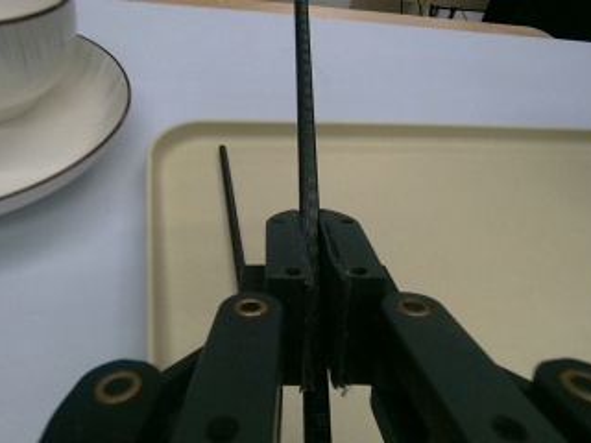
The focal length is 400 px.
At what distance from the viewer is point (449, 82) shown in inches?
15.07

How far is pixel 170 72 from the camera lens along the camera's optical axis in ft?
0.977

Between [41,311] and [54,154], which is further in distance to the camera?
[54,154]

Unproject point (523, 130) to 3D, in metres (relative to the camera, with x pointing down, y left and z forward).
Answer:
(-0.071, -0.175, 0.320)

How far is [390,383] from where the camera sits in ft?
0.237

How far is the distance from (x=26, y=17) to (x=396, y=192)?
0.212 m

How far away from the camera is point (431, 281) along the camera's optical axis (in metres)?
0.209

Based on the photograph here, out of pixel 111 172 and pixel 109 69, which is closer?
pixel 111 172

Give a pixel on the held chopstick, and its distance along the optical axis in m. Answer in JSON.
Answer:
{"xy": [305, 120], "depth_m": 0.109}

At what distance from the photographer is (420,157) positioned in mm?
282

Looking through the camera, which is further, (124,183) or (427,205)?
(427,205)

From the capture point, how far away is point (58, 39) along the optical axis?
19.1 centimetres

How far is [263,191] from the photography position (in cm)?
22.6

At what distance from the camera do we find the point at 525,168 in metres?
0.299

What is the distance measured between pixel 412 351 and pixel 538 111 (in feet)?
1.285

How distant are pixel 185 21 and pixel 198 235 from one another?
0.858 feet

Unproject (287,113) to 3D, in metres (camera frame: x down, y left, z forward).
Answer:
(-0.078, 0.006, 0.291)

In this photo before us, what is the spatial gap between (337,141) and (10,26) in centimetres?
18.8
